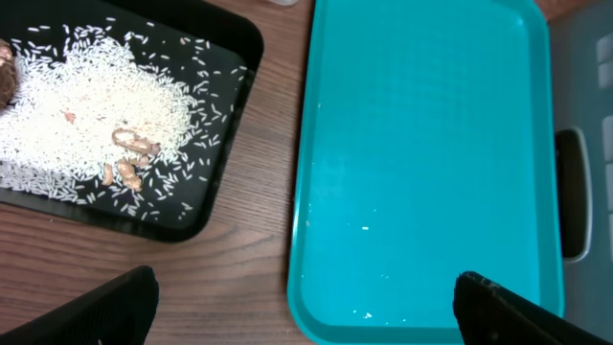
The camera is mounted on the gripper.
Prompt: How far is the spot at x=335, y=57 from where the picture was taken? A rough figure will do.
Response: ~31 cm

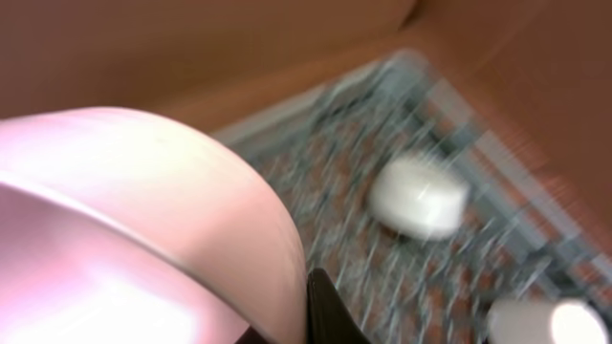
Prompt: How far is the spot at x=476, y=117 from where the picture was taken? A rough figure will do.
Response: ~55 cm

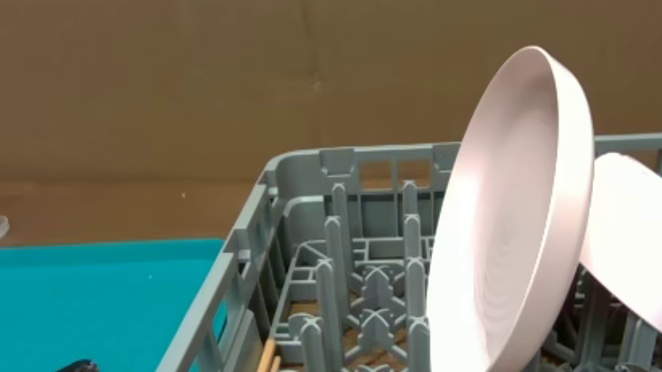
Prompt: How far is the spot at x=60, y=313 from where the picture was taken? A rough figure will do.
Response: ~44 cm

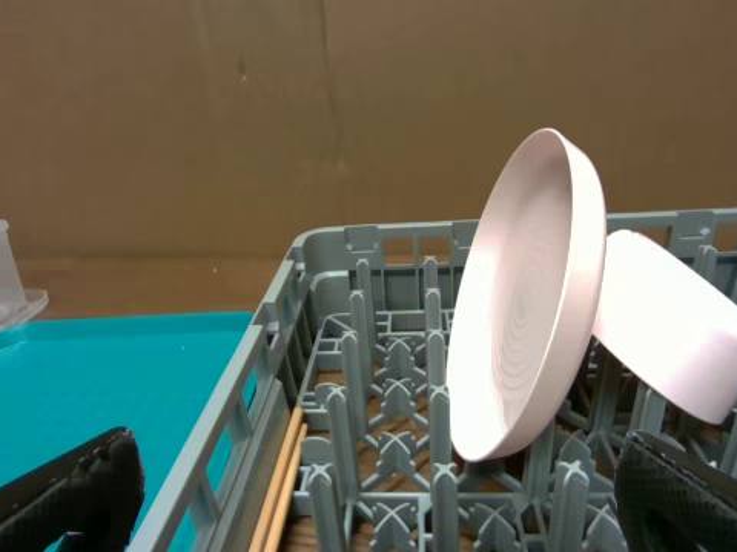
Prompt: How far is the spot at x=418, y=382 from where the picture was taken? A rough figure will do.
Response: ~39 cm

